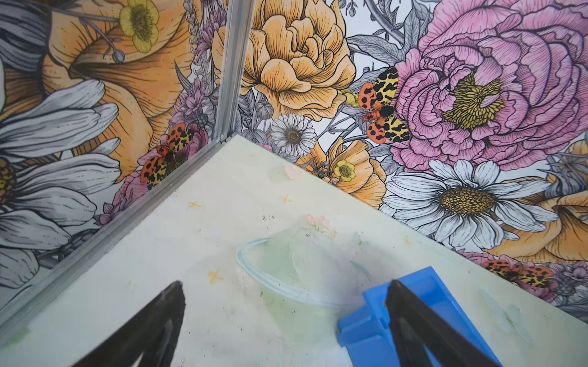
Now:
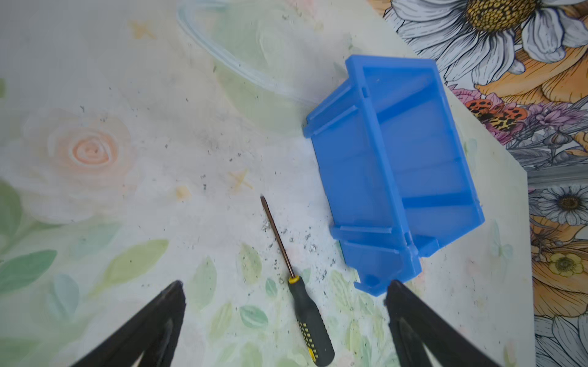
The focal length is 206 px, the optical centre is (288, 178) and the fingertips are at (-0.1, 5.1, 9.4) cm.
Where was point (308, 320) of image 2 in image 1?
out of view
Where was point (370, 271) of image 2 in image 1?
out of view
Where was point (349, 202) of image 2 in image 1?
out of view
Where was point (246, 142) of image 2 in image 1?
[288, 363]
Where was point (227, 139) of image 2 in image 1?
[272, 363]
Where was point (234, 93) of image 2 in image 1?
[276, 313]
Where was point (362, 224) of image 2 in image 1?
out of view
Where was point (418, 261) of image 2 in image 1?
out of view
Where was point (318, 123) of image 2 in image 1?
[350, 339]
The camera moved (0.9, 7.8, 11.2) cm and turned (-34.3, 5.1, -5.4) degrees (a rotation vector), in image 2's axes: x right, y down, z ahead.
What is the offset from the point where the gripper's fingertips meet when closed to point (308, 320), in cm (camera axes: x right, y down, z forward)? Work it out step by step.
In image 1: out of view, so can't triangulate
Estimated depth: about 22.8 cm
Right of the camera: about 2.2 cm
Down from the camera: about 14.8 cm
Offset = (right, down, depth) - fingertips = (2.2, 14.8, 22.8) - (-0.1, 5.1, 9.4) = (2.3, 9.7, 13.4) cm
Between the fingers? no
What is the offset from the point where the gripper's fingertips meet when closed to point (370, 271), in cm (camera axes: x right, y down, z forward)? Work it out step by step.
In image 1: out of view, so can't triangulate
Estimated depth: about 24.2 cm
Right of the camera: about 9.6 cm
Down from the camera: about 10.2 cm
Offset = (right, down, depth) - fingertips = (9.6, 10.2, 24.2) - (-0.1, 5.1, 9.4) = (9.7, 5.1, 14.8) cm
Between the fingers? no
